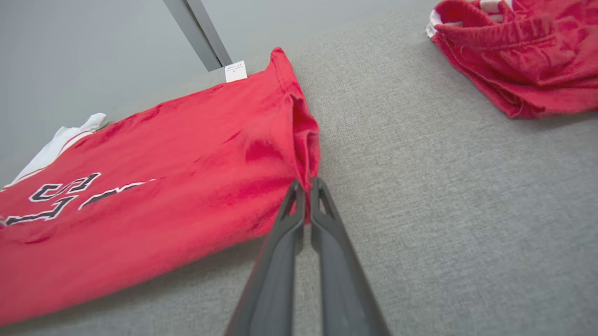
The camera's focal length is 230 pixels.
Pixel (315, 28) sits 595 mm from the camera.
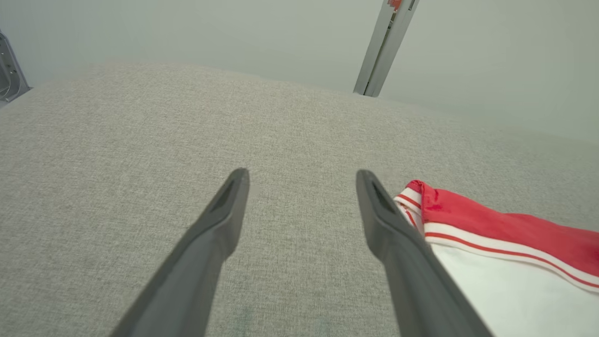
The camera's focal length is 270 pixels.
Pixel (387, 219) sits 80 mm from the camera.
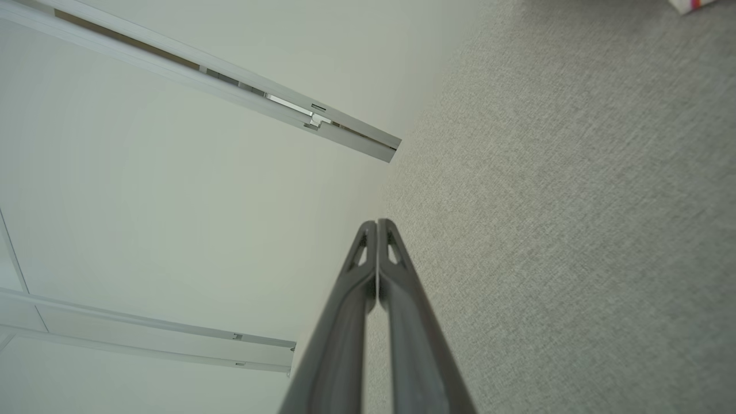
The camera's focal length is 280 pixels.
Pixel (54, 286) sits 946 mm from the camera.
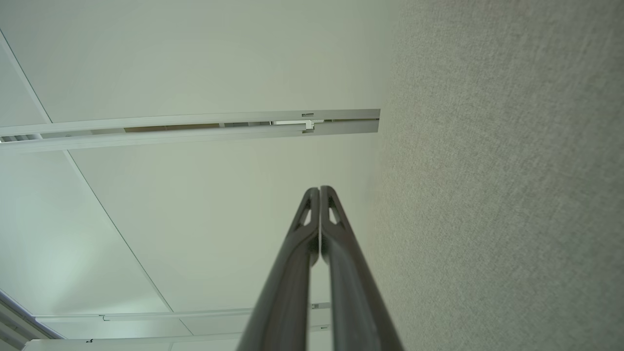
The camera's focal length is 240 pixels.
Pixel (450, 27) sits 196 mm from the camera.
